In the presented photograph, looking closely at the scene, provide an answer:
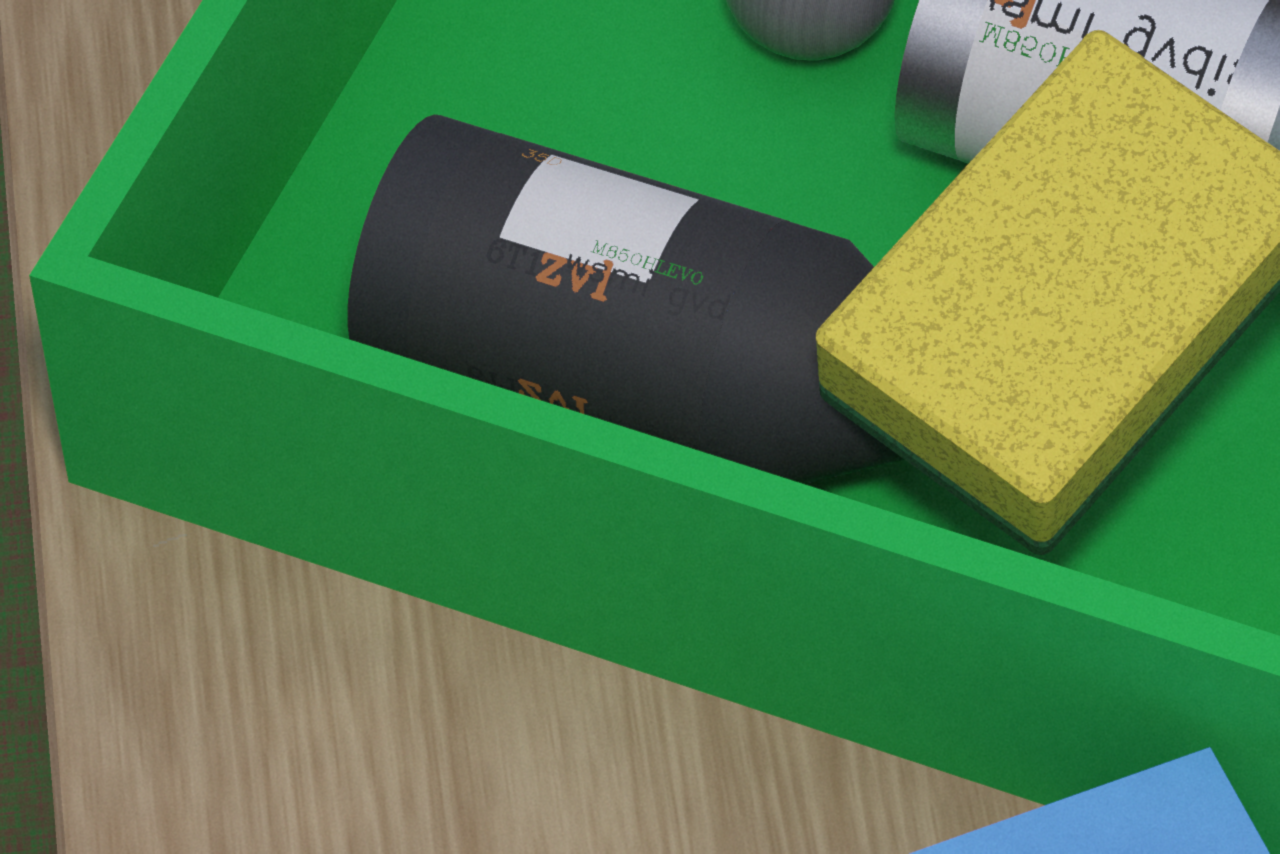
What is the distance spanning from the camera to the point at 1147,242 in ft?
3.889

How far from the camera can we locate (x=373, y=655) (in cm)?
122.8

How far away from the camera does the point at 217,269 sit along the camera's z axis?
1283 mm

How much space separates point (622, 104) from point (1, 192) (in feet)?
3.524

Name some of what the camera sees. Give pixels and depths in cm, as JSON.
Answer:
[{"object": "bottle", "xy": [609, 297], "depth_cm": 121.5}]

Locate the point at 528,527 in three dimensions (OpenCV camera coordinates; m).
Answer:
(-0.024, 0.022, 1.197)

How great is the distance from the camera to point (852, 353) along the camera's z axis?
117.8 centimetres

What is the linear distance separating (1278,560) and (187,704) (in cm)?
24.6

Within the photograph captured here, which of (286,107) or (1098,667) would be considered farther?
(286,107)

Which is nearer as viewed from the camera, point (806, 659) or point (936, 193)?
point (806, 659)

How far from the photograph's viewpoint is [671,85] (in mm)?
1325

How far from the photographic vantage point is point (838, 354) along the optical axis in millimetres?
1180

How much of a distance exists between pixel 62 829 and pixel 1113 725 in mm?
231

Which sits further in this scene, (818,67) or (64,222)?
(818,67)

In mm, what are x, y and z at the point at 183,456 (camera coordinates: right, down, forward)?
(-102, 7, 1232)

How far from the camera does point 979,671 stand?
3.835 ft

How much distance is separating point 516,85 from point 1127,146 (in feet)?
0.622

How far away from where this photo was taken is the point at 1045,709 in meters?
1.170
